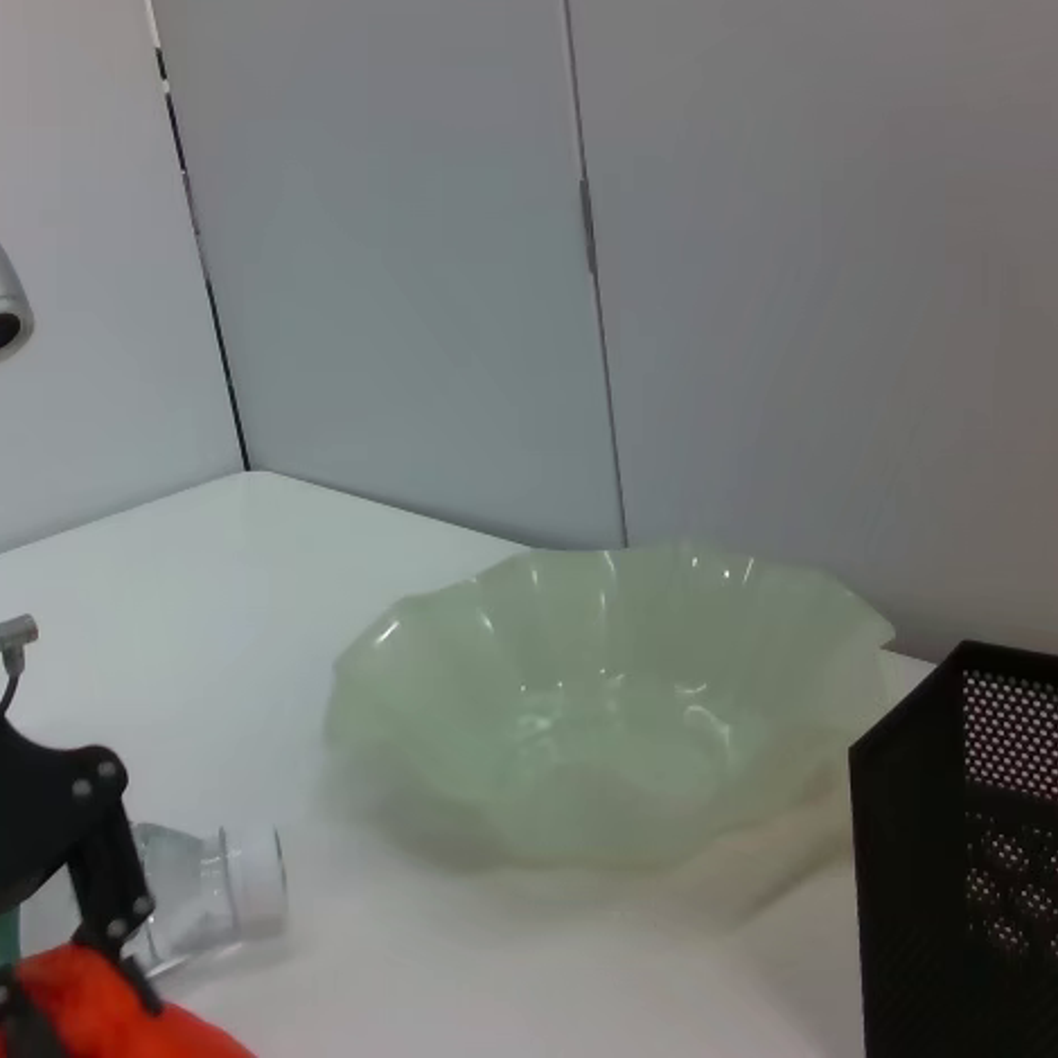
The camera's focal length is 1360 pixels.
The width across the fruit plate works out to 20.8 cm.
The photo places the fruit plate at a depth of 60.3 cm.
